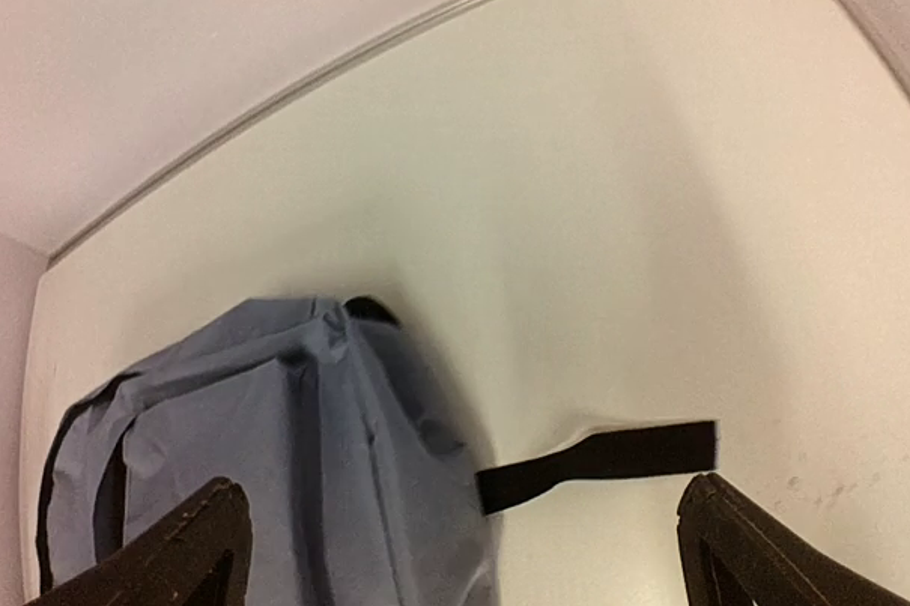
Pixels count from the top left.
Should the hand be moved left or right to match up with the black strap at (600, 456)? right
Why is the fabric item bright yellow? It isn't yellow; it's grey.
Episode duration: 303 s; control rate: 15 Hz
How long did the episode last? The episode lasted 303 s.
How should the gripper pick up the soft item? Pinch a fold of the fabric and lift slowly.
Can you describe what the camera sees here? A grey fabric item with black trim, possibly a bag or a piece of clothing, lies on a pale surface with raised edges. A black strap sticks out from its right side. Two dark gripper fingers show at the bottom corners of the view.
